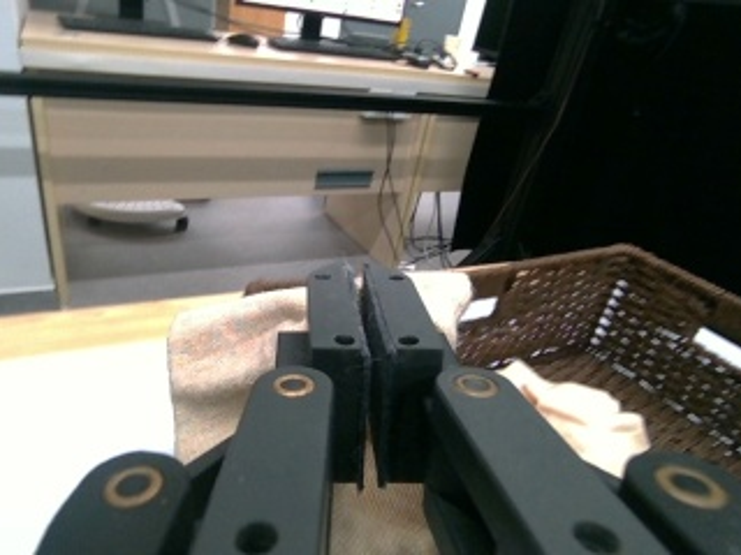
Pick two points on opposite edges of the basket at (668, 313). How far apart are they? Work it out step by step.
True span ≈ 12.7 cm
Opposite edges: (625, 405), (687, 273)
Span in pixels = √((687 − 625)² + (405 − 273)²) = 146 px
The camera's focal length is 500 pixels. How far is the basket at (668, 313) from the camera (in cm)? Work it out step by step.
Distance from the camera = focal length × true span / span in pixels = 500 × 12.7 / 146 = 43.5 cm
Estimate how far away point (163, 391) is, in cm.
39.9
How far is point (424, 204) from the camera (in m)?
2.014
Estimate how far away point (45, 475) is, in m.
0.322
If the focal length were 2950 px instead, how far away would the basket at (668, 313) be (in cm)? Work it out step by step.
Distance from the camera = focal length × true span / span in pixels = 2950 × 12.7 / 146 = 256.6 cm
